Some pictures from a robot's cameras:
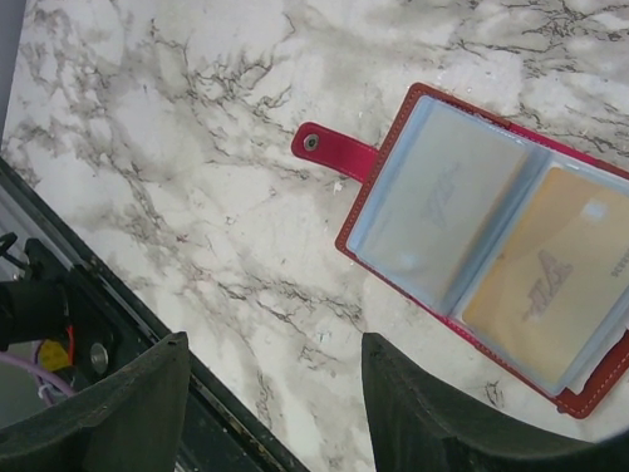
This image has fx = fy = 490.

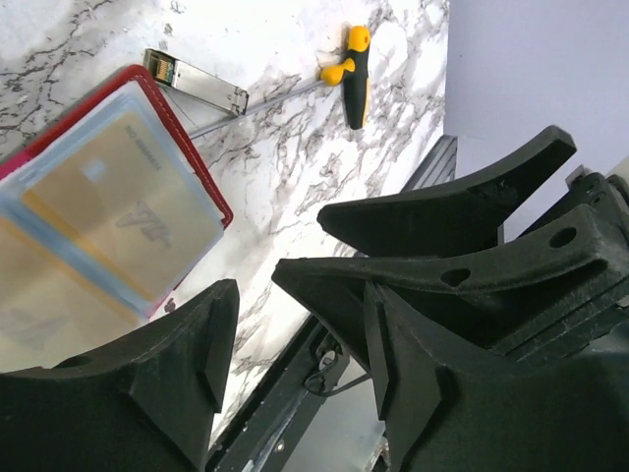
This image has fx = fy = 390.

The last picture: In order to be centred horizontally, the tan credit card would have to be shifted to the right.
